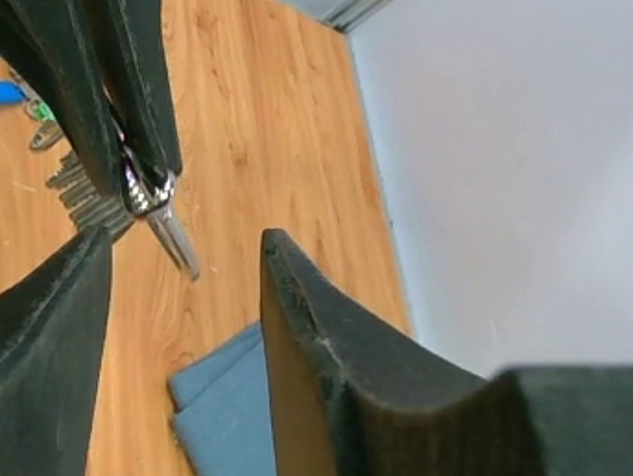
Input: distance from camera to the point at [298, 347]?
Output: 8.9 cm.
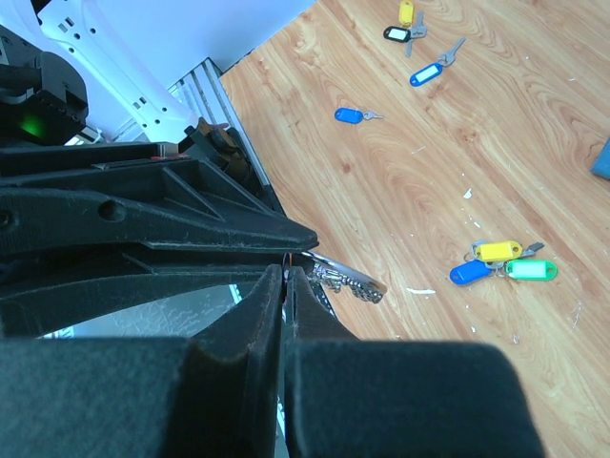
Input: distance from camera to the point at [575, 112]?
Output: 44.8 cm.
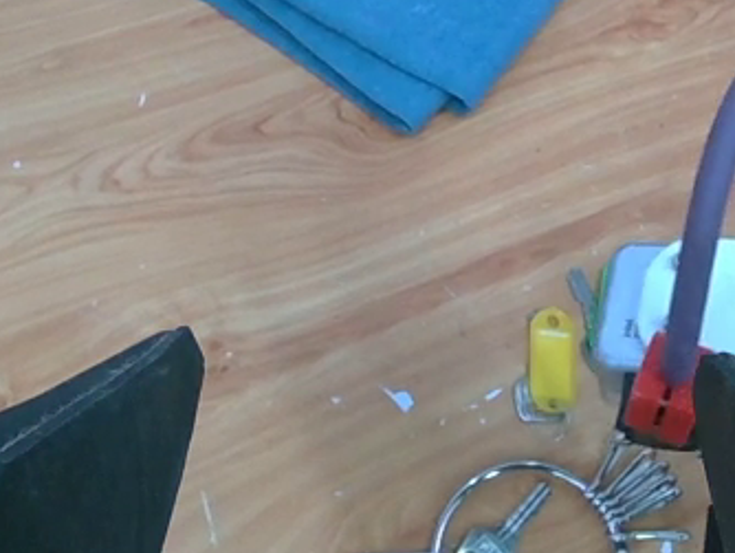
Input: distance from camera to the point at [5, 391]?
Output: 37.7 cm.
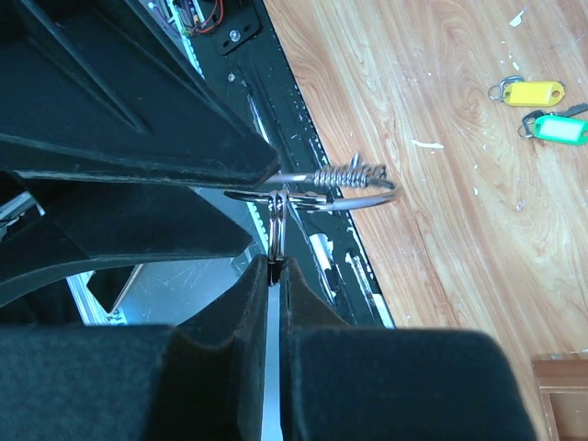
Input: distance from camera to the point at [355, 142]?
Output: 42.3 cm.
